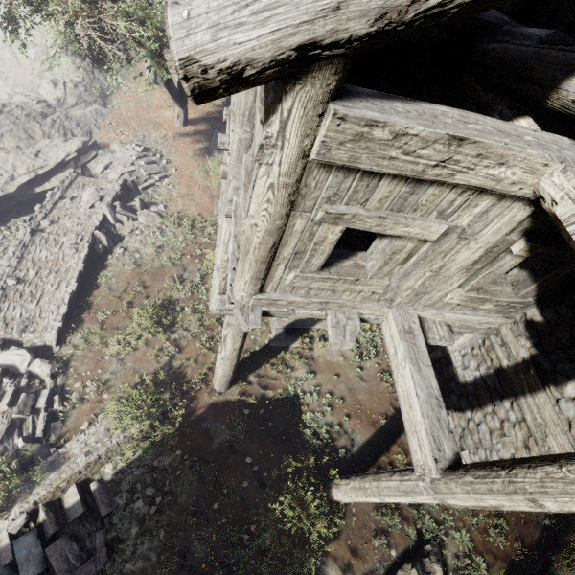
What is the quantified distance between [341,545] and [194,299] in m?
7.08

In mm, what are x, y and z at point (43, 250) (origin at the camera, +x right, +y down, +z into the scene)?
(-7502, -1127, 9488)

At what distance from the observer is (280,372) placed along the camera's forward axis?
8.12 metres

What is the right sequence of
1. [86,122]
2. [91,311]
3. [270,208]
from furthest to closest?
1. [86,122]
2. [91,311]
3. [270,208]

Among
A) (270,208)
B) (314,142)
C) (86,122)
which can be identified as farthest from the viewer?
(86,122)

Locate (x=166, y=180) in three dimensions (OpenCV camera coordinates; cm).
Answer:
(-510, -449, 1303)

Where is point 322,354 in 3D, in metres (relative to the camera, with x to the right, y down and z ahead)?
(0.98, 1.86, 8.49)

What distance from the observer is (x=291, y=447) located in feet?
22.9

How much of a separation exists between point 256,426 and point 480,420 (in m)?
4.67

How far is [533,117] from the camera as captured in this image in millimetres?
7180

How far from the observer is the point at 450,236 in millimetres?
3400

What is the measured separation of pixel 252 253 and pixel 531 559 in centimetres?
847

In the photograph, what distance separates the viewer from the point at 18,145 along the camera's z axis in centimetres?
1216

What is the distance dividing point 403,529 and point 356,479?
2.18m

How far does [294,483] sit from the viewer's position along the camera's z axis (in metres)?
6.55

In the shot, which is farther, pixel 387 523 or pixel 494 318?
pixel 387 523

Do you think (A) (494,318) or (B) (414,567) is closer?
(A) (494,318)

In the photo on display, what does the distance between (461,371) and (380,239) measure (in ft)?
13.2

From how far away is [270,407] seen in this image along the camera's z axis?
7.28 meters

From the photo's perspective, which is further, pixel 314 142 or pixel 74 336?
pixel 74 336

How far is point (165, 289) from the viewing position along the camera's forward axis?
377 inches

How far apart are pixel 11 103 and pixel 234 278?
602 inches

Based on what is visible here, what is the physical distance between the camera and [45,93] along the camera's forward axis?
1490 cm
